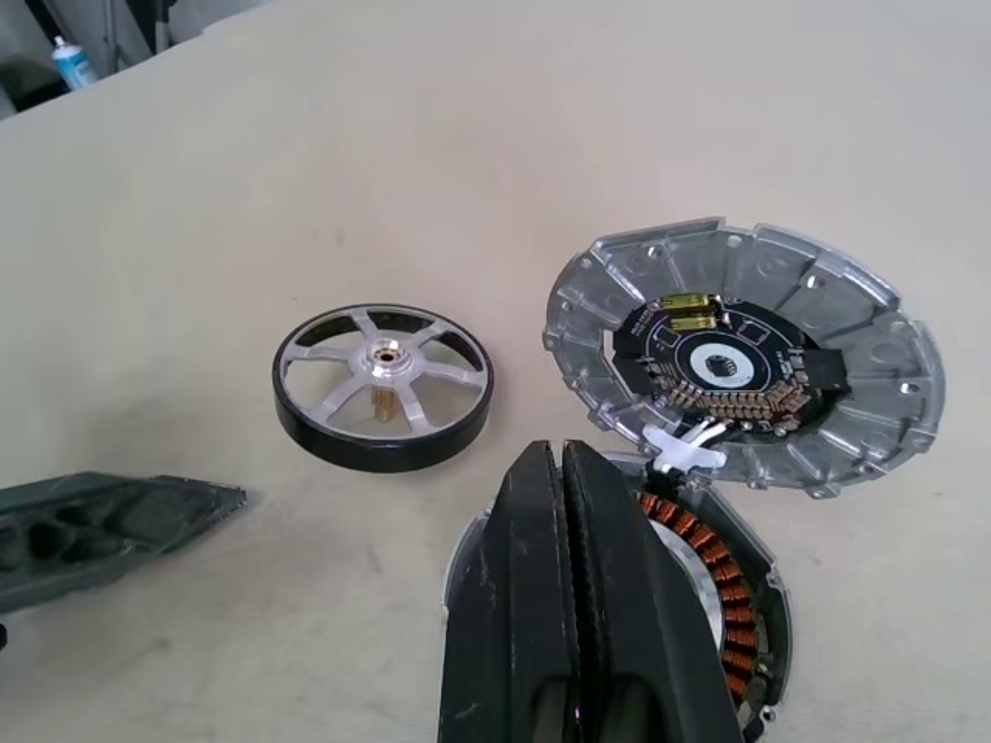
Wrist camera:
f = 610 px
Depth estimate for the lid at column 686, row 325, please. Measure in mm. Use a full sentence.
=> Looking through the camera, the lid at column 686, row 325 is about 148 millimetres away.
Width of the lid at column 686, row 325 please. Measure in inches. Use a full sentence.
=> To grasp the lid at column 686, row 325, the gripper must open about 3.5 inches.
